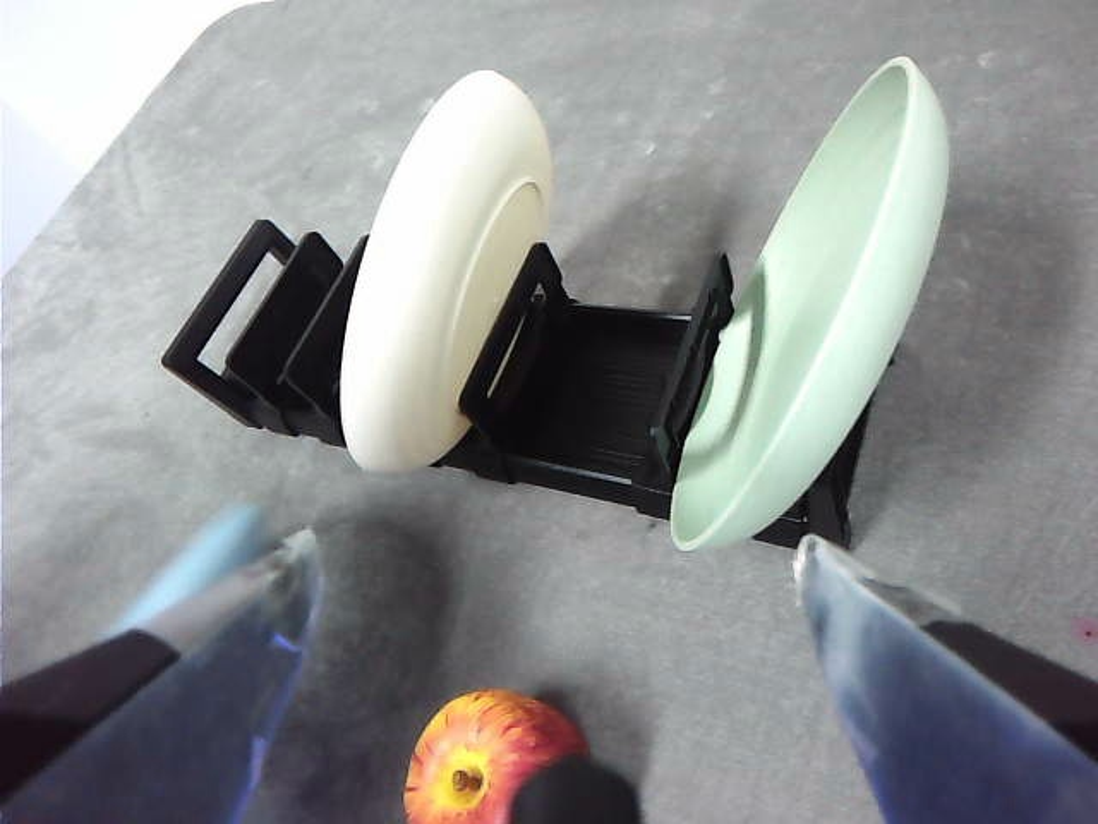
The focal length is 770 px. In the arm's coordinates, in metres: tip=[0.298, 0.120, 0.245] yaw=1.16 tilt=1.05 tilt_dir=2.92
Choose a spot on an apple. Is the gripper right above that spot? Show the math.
Apple: pixel (489, 739)
Going straight down, the gripper lands at: (743, 812)
Offset right in the picture ≈ -0.085 m
Offset up in the picture ≈ 0.019 m
Picture right, in the arm's axes = (cos(yaw), sin(yaw)) = (cos(1.16), sin(1.16)) = (0.399, 0.917)
Picture up, in the arm's axes = (-sin(yaw), cos(yaw)) = (-0.917, 0.399)
Move = offset right × picture right + offset up × picture up = -0.085 × (0.399, 0.917) + 0.019 × (-0.917, 0.399) = (-0.051, -0.070) m
Target = tip + move = (0.298, 0.120) + (-0.051, -0.070) = (0.247, 0.050) m
Distance to move = √((-0.051)² + (-0.070)²) = 0.087 m
Lined up (within 0.02 m)? 0.087 ≥ 0.02, so no
